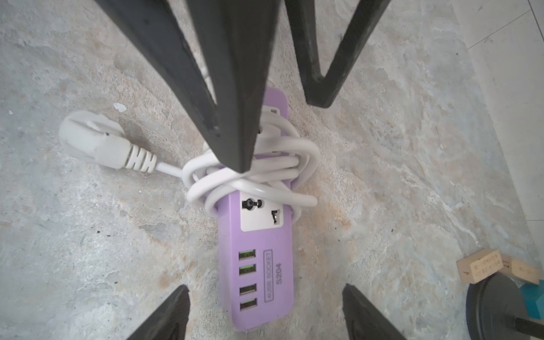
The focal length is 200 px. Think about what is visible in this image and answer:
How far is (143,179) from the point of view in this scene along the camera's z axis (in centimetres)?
16.2

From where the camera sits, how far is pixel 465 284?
276 mm

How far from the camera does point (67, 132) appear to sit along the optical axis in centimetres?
13.3

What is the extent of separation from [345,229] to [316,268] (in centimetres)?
5.5

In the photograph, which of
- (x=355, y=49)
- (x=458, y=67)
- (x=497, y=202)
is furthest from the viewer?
(x=458, y=67)

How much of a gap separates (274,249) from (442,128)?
0.366 meters

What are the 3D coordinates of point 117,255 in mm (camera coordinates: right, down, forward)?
(-119, 62, 144)

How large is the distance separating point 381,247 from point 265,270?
0.178m

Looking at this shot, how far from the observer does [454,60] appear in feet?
1.322

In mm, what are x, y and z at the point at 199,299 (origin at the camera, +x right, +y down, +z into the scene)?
(-61, 101, 157)

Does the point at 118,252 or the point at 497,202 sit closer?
the point at 118,252

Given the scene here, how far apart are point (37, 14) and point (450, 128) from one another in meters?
0.527

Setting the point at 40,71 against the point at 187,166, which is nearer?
the point at 187,166

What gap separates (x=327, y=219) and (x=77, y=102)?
0.819 feet

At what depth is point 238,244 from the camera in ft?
0.390

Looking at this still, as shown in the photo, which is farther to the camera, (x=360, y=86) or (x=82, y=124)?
(x=360, y=86)

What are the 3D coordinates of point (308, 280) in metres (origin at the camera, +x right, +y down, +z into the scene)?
(0.036, 0.105, 0.195)

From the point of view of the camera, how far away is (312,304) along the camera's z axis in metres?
0.191

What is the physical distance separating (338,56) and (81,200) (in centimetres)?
19.6

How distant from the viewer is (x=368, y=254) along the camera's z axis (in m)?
0.229

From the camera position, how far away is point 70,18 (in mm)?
169

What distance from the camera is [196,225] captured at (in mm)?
169

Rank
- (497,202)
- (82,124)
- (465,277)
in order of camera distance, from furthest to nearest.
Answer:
(497,202) > (465,277) > (82,124)
